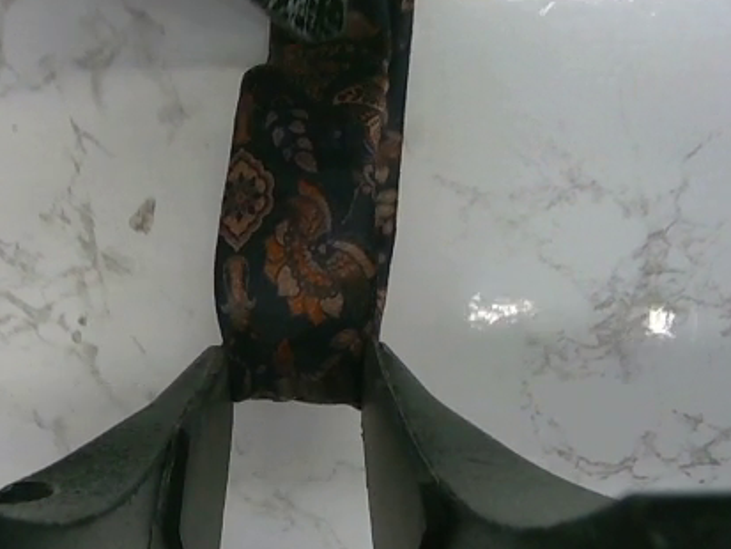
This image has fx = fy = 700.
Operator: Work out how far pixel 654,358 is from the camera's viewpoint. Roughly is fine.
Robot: I'd estimate 20 centimetres.
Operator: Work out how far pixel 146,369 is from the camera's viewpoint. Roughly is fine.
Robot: I'd estimate 21 centimetres.
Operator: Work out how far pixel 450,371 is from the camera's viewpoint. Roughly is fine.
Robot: I'd estimate 20 centimetres.
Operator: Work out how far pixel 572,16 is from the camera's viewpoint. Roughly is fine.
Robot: I'd estimate 19 centimetres.
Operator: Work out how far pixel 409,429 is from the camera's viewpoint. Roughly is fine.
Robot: I'd estimate 10 centimetres.
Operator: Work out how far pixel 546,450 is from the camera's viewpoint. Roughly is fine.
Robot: I'd estimate 20 centimetres.
